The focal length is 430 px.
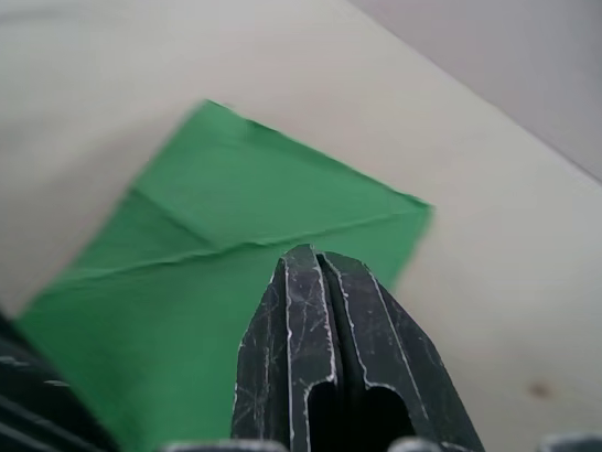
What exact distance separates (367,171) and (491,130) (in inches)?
2.17

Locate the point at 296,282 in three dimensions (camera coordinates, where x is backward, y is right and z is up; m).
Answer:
(-0.074, -0.001, -0.010)

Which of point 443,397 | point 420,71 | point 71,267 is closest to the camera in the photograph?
point 443,397

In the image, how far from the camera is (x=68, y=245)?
0.139 metres

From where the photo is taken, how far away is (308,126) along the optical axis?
168mm

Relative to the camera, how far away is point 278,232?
0.461ft

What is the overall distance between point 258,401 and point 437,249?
0.307ft

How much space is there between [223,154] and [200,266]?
0.155 ft

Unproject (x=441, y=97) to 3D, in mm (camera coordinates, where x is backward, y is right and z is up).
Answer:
(-179, 59, 54)

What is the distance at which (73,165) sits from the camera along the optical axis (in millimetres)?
157

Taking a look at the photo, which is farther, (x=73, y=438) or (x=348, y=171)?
(x=348, y=171)

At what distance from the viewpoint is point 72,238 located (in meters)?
0.141

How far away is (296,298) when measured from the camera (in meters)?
0.071

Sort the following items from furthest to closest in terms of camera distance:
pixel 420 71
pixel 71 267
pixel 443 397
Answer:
pixel 420 71 → pixel 71 267 → pixel 443 397

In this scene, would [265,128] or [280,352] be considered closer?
[280,352]

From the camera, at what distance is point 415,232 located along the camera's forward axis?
0.460 feet

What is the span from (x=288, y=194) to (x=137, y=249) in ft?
0.174

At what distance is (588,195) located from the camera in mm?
151

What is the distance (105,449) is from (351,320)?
2.34 inches

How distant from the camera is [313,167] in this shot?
156mm

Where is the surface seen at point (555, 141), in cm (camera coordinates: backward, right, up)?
(-16.6, 9.8, 3.3)

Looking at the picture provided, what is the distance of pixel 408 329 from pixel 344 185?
3.46 inches

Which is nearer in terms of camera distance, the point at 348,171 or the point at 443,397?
the point at 443,397
